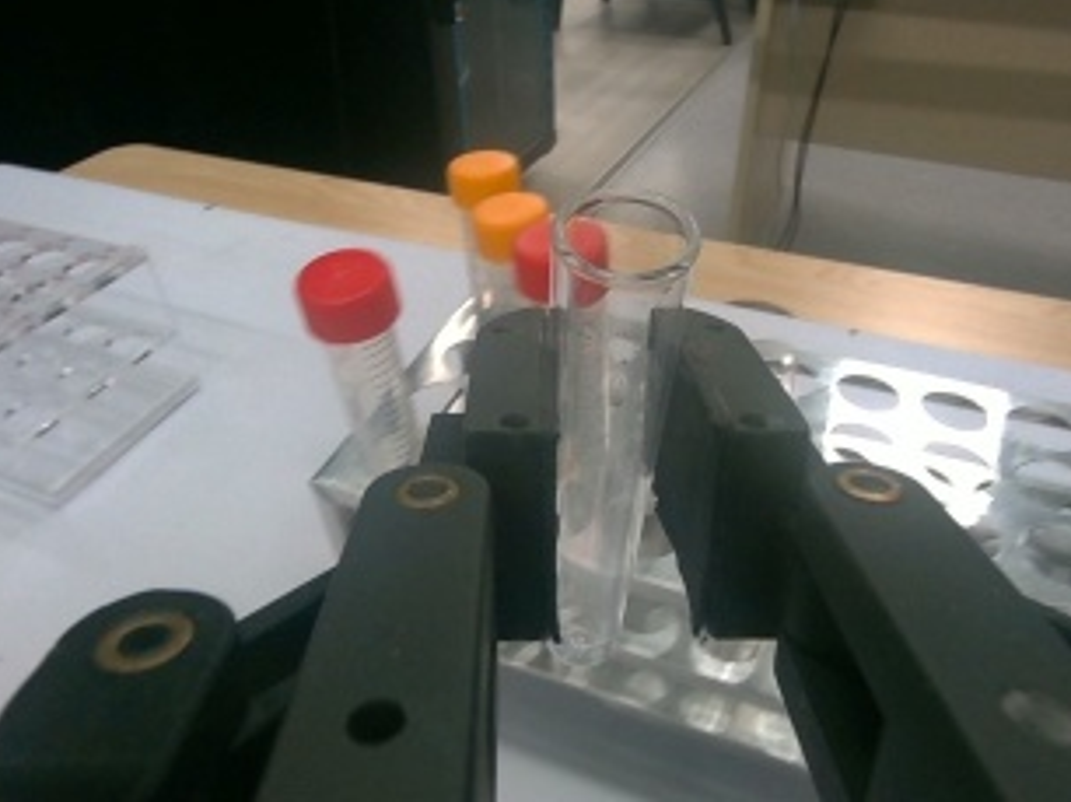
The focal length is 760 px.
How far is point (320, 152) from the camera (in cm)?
148.8
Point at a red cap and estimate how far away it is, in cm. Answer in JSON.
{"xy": [344, 285], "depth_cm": 16.0}
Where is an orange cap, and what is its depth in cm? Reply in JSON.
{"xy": [484, 173], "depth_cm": 21.8}
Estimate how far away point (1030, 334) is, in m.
0.397
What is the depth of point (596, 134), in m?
2.410
